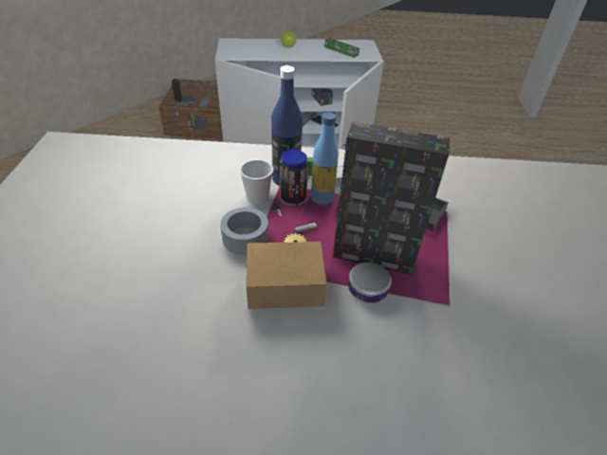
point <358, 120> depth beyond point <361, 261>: 126 cm
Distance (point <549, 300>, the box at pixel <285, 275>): 55 cm
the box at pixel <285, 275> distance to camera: 85 cm
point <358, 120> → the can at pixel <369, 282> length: 149 cm
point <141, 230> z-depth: 102 cm
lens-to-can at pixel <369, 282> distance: 88 cm
